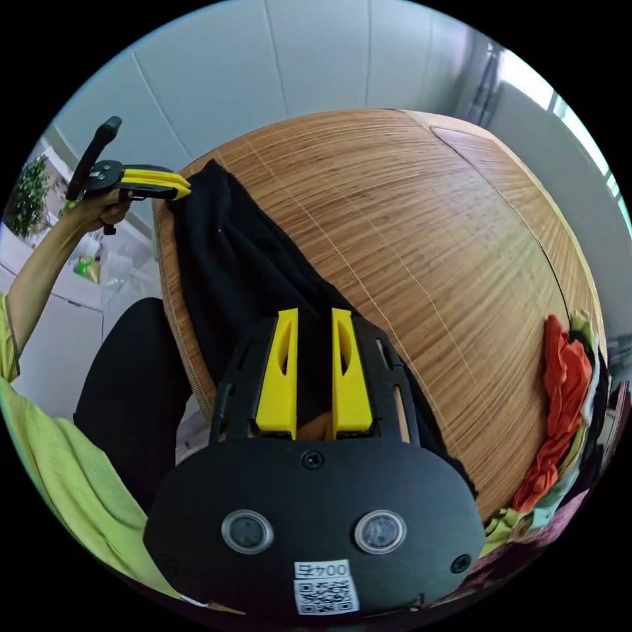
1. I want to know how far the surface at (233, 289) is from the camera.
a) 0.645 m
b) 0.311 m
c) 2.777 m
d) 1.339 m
b
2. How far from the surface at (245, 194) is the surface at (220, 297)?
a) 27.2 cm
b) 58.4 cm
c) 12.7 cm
a
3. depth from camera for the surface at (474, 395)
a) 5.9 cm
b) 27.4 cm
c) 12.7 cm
b
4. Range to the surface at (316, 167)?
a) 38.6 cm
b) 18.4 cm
a
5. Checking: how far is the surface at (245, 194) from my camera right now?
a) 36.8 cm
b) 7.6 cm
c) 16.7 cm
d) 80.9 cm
a
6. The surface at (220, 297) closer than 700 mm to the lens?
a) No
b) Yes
b
